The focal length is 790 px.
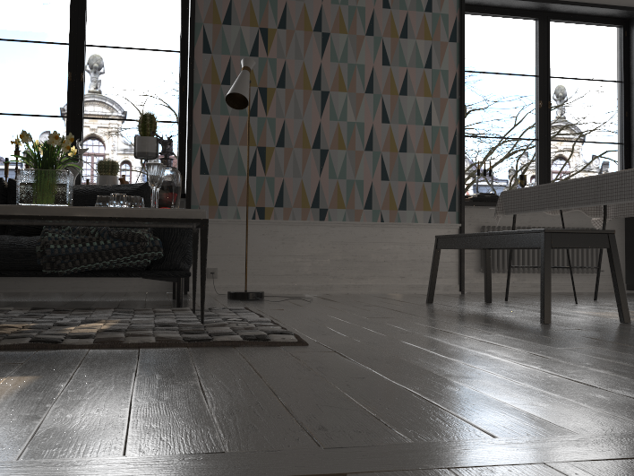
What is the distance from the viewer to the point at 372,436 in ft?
4.61

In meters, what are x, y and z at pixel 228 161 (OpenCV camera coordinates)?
(-0.71, -0.61, 6.39)

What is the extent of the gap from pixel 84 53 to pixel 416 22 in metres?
2.77

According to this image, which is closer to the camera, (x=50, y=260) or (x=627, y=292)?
(x=50, y=260)

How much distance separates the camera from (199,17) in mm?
6360

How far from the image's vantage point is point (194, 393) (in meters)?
1.83

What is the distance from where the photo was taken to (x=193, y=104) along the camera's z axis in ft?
20.8

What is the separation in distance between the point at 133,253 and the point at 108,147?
3310cm

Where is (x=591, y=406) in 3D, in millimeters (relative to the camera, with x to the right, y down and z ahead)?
(589, 361, 1698)

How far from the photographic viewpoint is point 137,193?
518 cm

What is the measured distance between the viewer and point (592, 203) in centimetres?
445

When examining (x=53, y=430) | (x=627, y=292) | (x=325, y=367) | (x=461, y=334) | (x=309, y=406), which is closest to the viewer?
(x=53, y=430)

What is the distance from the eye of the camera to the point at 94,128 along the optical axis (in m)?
36.1

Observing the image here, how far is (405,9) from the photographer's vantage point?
22.0 feet

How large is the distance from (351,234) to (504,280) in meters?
1.59

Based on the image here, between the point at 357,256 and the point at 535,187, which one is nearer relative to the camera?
the point at 535,187

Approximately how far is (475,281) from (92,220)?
4491 mm

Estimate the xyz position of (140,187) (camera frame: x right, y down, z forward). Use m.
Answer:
(-1.15, -0.33, 5.20)

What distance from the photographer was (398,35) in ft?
22.0

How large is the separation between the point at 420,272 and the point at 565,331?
3.28m

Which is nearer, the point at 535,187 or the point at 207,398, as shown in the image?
the point at 207,398

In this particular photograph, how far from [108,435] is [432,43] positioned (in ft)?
19.3

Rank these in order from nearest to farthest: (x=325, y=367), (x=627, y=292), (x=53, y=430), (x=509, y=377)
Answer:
(x=53, y=430), (x=509, y=377), (x=325, y=367), (x=627, y=292)
